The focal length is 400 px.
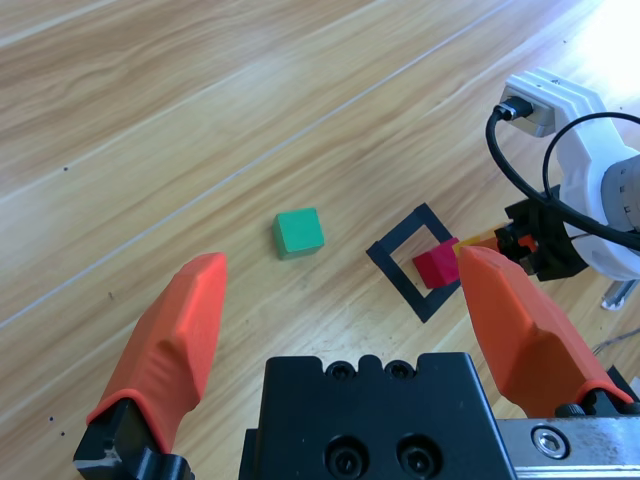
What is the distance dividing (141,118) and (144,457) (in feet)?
1.35

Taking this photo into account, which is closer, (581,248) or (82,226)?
(581,248)

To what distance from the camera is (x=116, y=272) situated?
1.222 ft

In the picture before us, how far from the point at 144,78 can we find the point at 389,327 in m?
0.38

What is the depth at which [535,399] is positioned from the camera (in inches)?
3.77

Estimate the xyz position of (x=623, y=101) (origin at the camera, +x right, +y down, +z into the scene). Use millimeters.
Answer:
(481, -224, 615)

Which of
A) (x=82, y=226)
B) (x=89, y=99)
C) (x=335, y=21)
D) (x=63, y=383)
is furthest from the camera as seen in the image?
(x=335, y=21)

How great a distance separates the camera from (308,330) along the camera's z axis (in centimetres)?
40.3

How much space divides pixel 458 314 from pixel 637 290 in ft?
0.93

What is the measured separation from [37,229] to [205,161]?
0.17 meters

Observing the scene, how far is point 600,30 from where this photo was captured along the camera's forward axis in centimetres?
64.7

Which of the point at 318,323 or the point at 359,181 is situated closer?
the point at 318,323

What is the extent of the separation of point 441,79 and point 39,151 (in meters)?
0.48

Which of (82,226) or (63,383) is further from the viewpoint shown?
(82,226)

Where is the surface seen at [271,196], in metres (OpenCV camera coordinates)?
(-0.052, -0.051, 0.430)

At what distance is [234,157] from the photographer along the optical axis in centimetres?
43.0

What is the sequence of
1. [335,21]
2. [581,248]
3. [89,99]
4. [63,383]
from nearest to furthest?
1. [581,248]
2. [63,383]
3. [89,99]
4. [335,21]

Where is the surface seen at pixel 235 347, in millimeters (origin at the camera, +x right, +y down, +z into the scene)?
(-81, 102, 382)

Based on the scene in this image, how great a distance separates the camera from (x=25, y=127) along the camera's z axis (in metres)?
0.39

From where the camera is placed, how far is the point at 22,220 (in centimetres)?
36.3

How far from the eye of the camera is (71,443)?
329 mm

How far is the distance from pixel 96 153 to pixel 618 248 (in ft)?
1.47

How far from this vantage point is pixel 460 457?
0.06m
